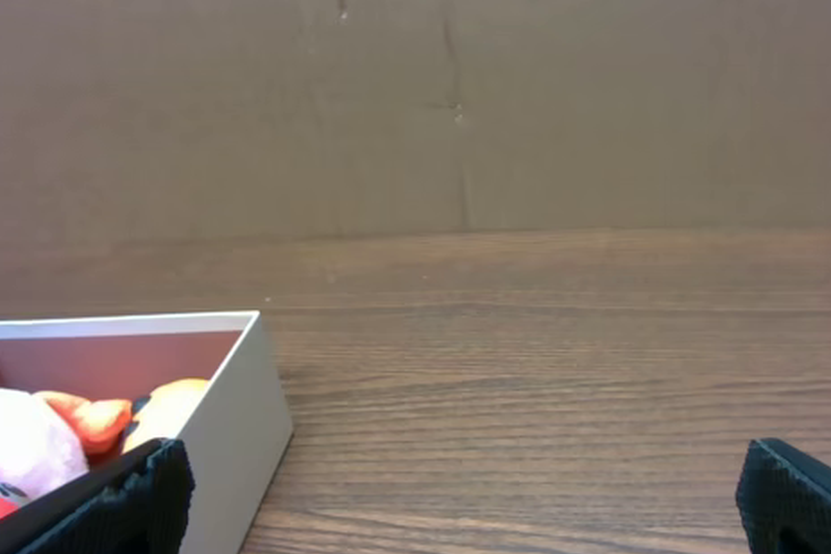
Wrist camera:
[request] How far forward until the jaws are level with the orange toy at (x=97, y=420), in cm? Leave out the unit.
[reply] 20.0
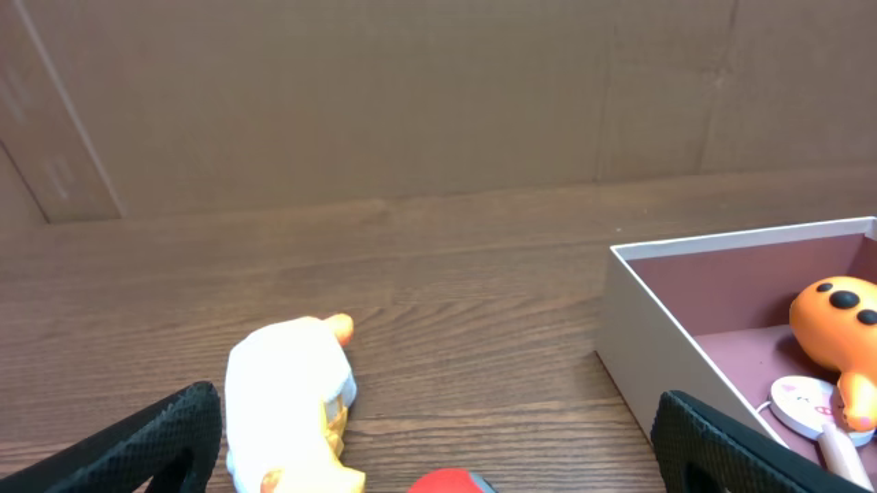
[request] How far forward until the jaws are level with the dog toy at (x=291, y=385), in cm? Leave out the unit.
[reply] 11.7
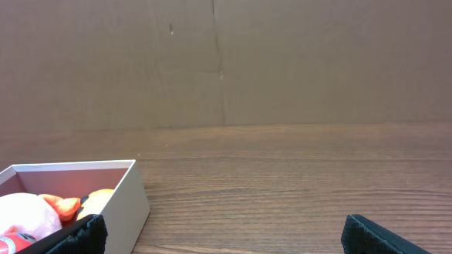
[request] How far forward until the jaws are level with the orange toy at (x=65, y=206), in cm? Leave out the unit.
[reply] 20.0
